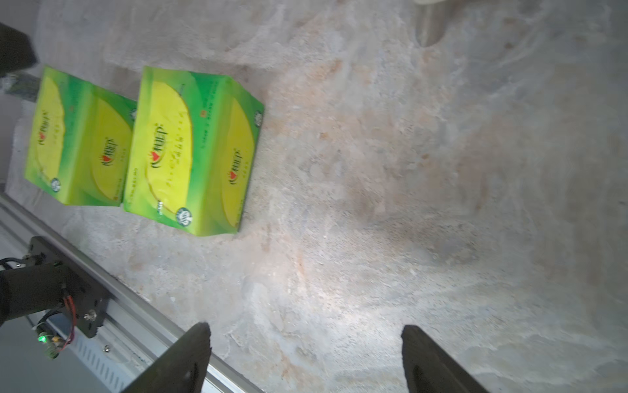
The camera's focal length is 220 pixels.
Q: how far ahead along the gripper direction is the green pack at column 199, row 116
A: Around 146 mm.
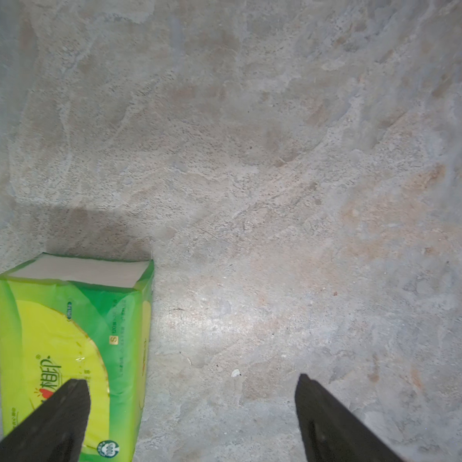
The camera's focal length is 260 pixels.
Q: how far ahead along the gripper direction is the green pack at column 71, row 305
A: Around 66 mm.
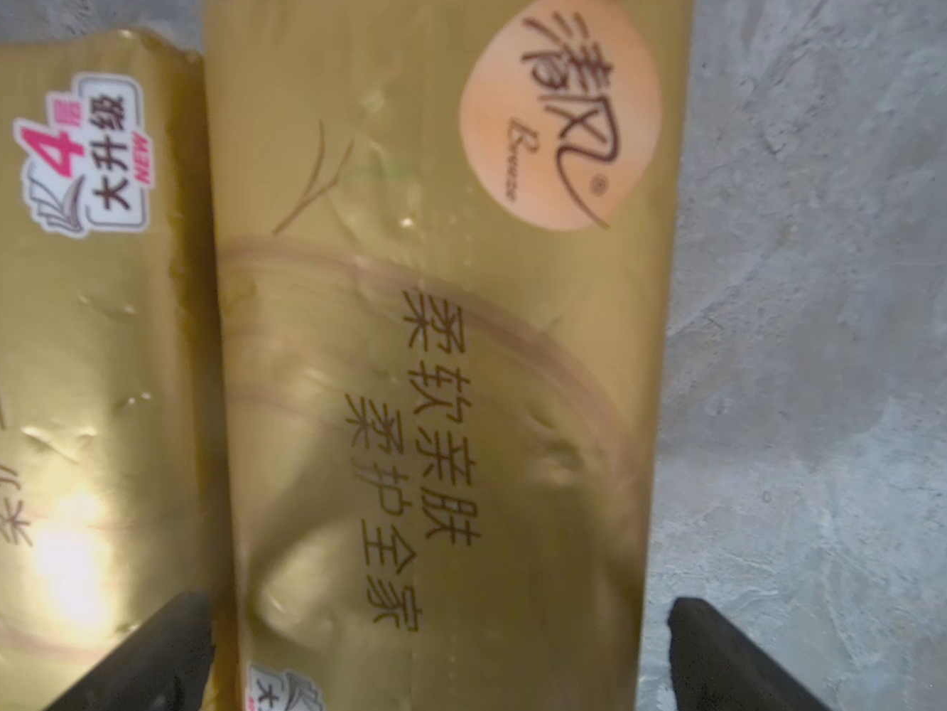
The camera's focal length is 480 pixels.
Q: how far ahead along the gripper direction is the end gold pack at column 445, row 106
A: Around 19 mm.
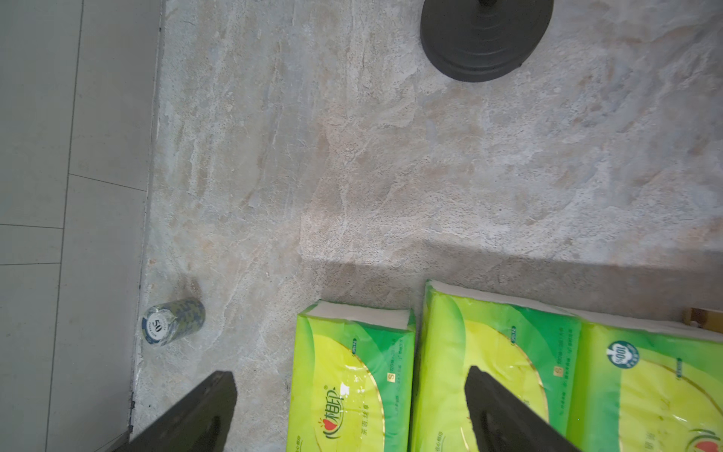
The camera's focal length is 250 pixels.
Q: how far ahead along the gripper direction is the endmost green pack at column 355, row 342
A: Around 73 mm.
